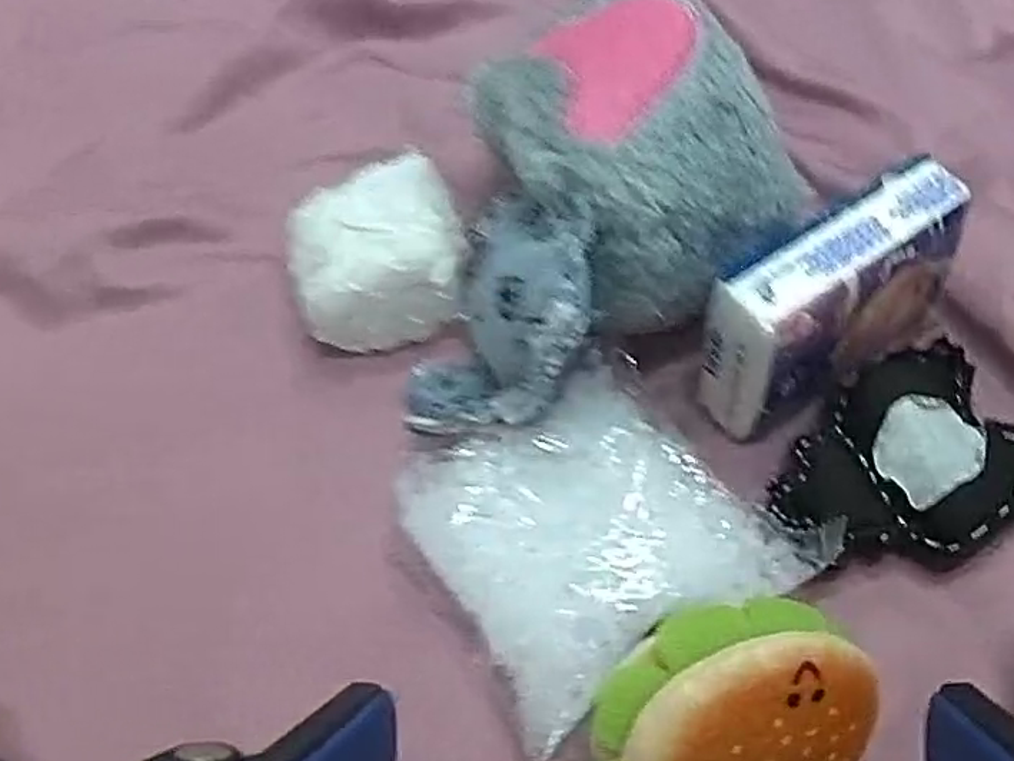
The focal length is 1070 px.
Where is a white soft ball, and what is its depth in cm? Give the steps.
Position in the image: (378, 238)
Opposite edges: (294, 290), (460, 228)
Span in the image = √((460 - 294)² + (290 - 228)²) = 177 px
Physical span ≈ 4.4 cm
Depth = focal length · physical span / span in the image = 1070 · 4.4 / 177 = 26.6 cm
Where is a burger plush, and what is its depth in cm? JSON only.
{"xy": [735, 721], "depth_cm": 19.0}
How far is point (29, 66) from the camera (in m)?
0.30
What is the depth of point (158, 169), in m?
0.28
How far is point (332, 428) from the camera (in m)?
0.25
